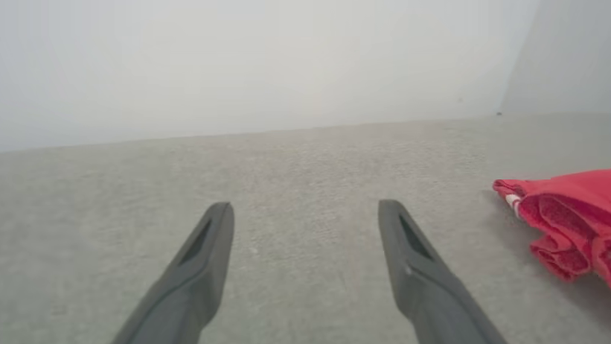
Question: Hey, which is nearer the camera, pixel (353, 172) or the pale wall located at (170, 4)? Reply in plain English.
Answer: Pixel (353, 172) is in front.

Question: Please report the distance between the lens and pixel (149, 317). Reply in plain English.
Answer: Roughly 71 mm from the viewpoint.

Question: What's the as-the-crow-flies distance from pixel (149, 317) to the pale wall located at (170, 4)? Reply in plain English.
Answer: Around 451 mm, point to point.

